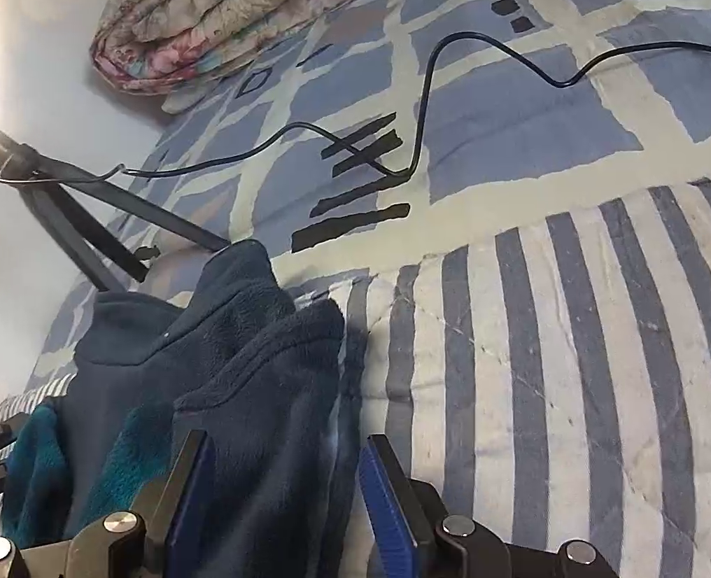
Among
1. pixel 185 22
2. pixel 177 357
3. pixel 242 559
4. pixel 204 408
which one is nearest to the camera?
pixel 242 559

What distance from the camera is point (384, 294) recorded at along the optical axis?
7.03 inches

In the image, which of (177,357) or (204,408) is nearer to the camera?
(204,408)

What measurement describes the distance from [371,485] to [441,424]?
0.133 feet

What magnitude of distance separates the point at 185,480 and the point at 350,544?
2.56 inches

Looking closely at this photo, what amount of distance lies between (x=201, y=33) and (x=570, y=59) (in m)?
0.647

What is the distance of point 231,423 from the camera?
5.64 inches

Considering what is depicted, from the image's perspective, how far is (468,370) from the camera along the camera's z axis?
0.455ft

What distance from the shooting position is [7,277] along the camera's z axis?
19.97 inches

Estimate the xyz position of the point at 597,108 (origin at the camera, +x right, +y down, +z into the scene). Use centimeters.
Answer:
(13.1, -9.5, 18.7)

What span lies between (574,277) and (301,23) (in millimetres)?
676

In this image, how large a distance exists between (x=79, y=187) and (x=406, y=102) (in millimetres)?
246

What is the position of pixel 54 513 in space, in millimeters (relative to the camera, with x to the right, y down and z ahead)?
(-186, 143, 196)

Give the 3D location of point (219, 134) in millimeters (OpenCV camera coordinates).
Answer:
(-165, -200, 503)

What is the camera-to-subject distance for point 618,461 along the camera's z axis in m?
0.097

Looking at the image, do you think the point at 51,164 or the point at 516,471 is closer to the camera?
the point at 516,471

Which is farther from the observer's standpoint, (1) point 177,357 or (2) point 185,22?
(2) point 185,22

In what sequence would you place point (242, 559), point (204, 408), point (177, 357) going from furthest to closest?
point (177, 357) → point (204, 408) → point (242, 559)

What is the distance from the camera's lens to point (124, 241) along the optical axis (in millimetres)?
519

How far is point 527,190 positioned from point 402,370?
0.101 m

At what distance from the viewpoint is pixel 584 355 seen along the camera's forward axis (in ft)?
0.394

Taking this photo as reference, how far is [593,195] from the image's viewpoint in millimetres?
157

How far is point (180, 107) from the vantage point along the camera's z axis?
759 mm
